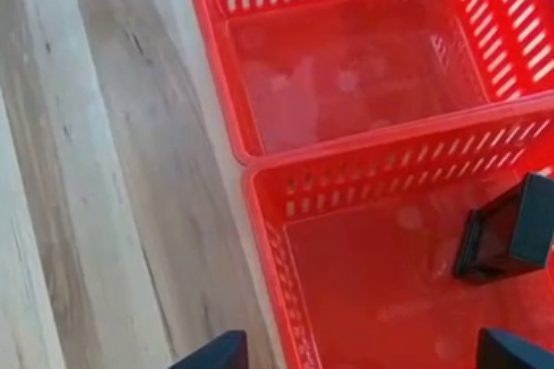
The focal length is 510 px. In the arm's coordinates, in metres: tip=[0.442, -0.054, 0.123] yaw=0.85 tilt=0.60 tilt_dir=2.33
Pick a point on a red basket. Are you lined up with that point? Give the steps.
Red basket: at (351, 54)
Going straight down, the gripper lands at: (329, 366)
Gap right in the image ≈ 0.012 m
Gap up in the image ≈ 0.159 m
Image right, in the arm's axes = (cos(yaw), sin(yaw)) = (cos(0.85), sin(0.85)) = (0.660, 0.751)
Image up, in the arm's axes = (-sin(yaw), cos(yaw)) = (-0.751, 0.660)
Move = gap right × image right + gap up × image up = 0.012 × (0.660, 0.751) + 0.159 × (-0.751, 0.660) = (-0.111, 0.114) m
Target = tip + move = (0.442, -0.054) + (-0.111, 0.114) = (0.331, 0.060) m
Length of the move = √((-0.111)² + 0.114²) = 0.159 m
Lined up (within 0.02 m)? 0.159 ≥ 0.02, so no
